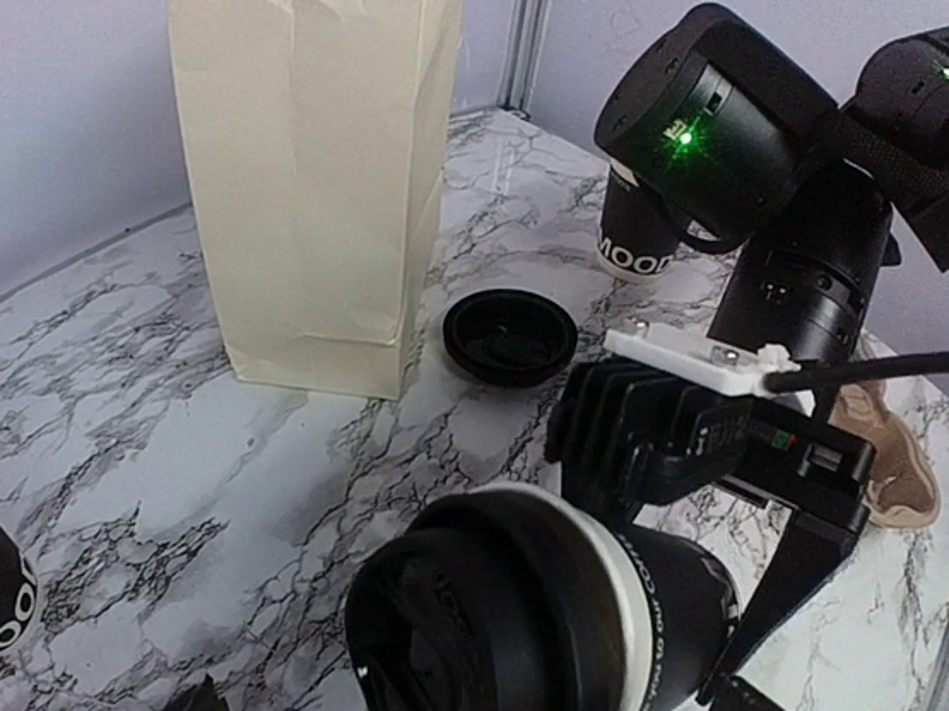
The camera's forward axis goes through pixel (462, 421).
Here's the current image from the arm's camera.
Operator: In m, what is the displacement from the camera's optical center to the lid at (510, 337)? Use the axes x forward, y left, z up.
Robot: [0.400, -0.033, 0.059]
